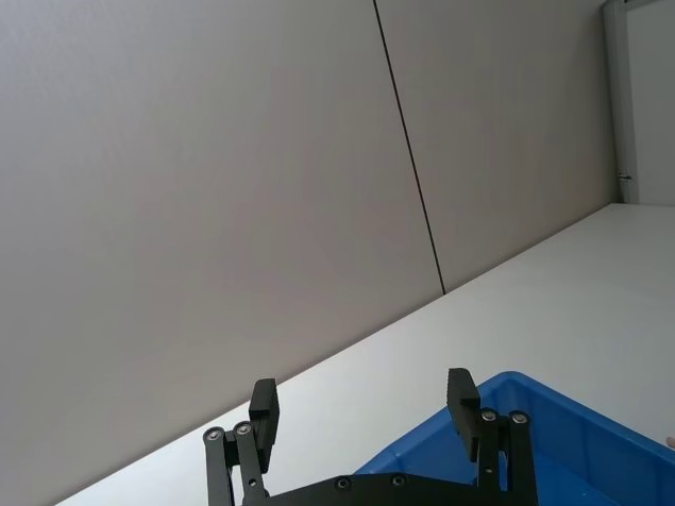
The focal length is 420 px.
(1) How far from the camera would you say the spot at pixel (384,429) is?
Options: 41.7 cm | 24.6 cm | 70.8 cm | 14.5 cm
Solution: 41.7 cm
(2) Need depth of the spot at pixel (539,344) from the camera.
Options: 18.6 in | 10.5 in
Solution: 18.6 in
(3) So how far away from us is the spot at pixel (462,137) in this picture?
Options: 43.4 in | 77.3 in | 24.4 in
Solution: 24.4 in
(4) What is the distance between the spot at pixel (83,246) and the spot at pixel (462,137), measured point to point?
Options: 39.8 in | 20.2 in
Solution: 20.2 in
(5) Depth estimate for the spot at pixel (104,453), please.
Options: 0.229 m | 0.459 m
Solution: 0.459 m
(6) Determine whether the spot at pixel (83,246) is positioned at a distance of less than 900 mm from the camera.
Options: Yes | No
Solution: Yes
